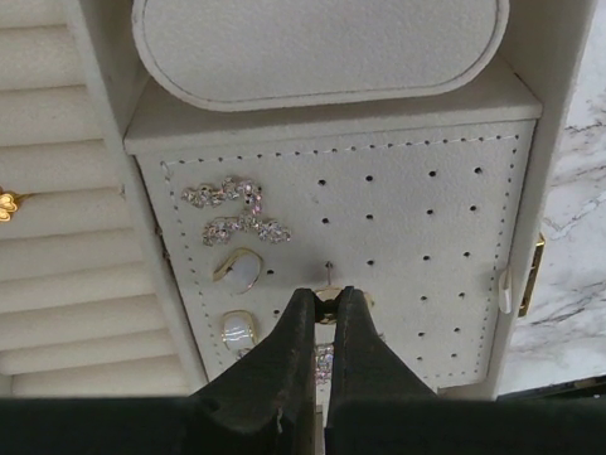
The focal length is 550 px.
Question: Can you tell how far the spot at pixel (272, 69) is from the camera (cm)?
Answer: I'd say 10.9 centimetres.

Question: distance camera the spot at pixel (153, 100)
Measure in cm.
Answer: Close to 13.2 centimetres.

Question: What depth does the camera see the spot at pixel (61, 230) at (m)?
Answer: 0.150 metres or so.

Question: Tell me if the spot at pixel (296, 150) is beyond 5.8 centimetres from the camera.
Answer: yes

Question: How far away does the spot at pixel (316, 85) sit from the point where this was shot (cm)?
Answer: I'd say 11.2 centimetres.

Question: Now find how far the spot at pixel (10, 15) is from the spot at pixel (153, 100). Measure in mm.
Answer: Looks like 32 millimetres.

